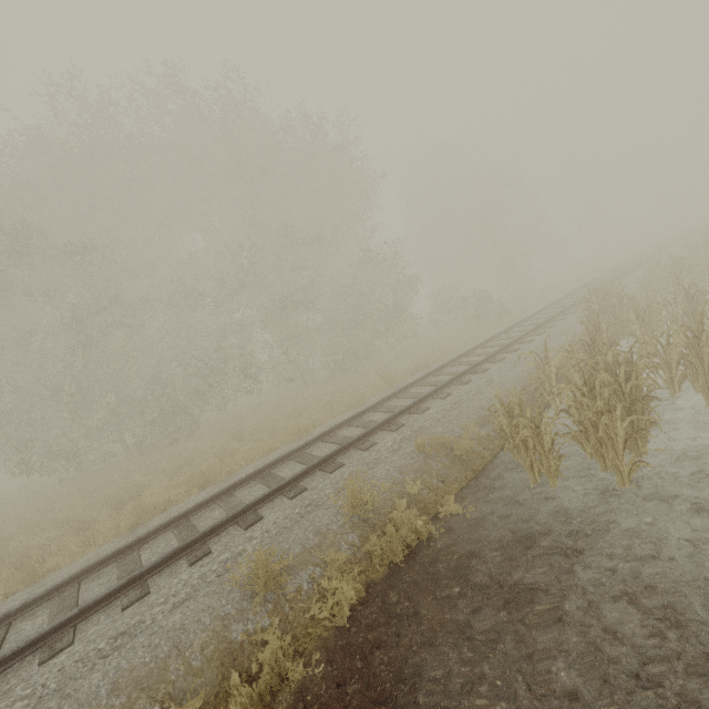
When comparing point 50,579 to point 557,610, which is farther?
point 50,579

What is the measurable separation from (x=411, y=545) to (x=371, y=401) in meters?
7.13

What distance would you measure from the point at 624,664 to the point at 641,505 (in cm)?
246

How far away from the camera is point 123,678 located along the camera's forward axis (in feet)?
14.2

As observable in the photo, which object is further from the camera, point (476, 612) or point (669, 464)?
point (669, 464)

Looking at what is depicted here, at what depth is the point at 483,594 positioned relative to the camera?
448 centimetres

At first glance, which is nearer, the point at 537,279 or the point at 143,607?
the point at 143,607

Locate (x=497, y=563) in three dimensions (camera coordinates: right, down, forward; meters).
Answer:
(1.97, 2.87, 4.87)

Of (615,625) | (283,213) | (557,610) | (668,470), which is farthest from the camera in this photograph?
(283,213)

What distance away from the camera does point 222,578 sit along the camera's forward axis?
557cm

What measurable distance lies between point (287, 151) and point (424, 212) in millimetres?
17978

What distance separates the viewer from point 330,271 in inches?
812

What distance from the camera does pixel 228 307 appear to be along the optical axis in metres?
19.6

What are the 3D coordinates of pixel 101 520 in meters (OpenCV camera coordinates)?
(-7.67, 5.01, 10.73)

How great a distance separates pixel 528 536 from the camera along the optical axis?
516cm

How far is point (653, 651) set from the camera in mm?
3348

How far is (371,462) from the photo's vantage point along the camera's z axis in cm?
769

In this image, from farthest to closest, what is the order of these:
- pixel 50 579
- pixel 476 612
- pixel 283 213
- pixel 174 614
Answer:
pixel 283 213
pixel 50 579
pixel 174 614
pixel 476 612

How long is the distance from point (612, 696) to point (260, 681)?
3.45 metres

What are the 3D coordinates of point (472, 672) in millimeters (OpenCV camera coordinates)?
(1216, 3283, 3654)
